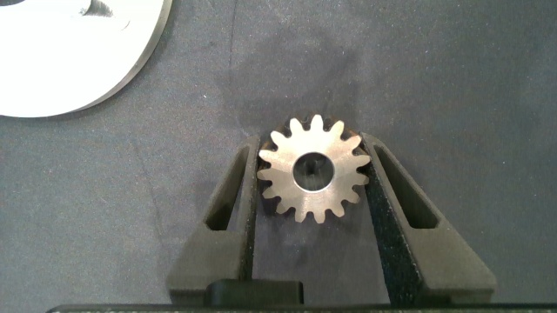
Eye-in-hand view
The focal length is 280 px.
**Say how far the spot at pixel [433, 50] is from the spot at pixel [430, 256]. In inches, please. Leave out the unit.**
3

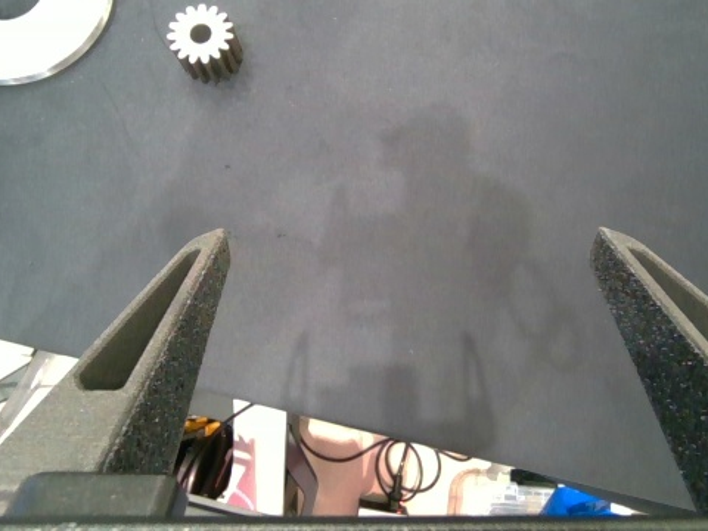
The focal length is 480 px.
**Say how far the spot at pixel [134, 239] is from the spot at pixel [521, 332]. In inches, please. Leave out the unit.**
10

